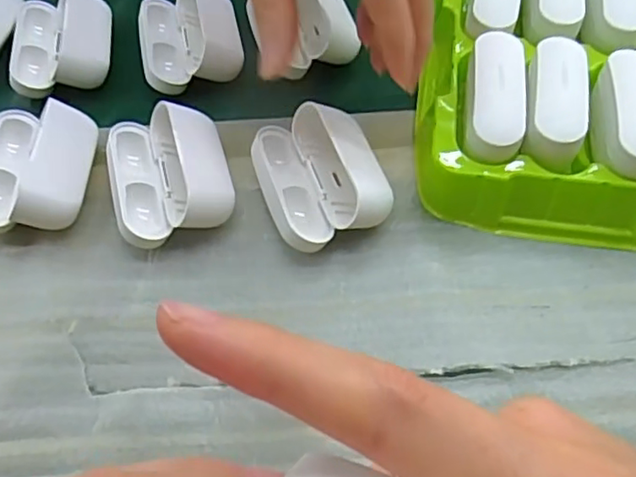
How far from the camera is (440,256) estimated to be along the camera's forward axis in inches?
10.85

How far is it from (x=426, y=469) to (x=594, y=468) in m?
0.030

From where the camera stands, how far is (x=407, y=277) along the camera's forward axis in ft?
0.885

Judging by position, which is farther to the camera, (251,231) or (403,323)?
(251,231)

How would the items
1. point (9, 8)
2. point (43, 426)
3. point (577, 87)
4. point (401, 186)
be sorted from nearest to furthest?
point (43, 426) < point (577, 87) < point (401, 186) < point (9, 8)

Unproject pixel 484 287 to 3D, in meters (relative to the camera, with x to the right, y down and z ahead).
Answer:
(0.072, 0.021, 0.268)

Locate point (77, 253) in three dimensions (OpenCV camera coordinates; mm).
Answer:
(-112, 7, 287)

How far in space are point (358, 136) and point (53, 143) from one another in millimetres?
141

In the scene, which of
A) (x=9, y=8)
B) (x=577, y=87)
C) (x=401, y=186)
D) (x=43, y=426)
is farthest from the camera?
(x=9, y=8)

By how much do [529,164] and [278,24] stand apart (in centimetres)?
12.1

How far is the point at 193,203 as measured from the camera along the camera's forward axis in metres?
0.266

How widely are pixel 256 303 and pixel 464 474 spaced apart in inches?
6.94

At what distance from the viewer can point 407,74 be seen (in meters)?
0.251

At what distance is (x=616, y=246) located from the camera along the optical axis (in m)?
0.277

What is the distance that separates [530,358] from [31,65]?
0.975 feet

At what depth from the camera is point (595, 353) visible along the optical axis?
25.3 centimetres

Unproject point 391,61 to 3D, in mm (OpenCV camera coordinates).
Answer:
(29, -71, 248)

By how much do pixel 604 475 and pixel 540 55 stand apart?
0.221 meters

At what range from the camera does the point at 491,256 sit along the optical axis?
0.907 ft

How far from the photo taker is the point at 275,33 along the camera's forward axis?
9.91 inches

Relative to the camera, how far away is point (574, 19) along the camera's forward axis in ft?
0.982

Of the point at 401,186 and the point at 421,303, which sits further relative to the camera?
the point at 401,186

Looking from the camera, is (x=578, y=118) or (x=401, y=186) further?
(x=401, y=186)
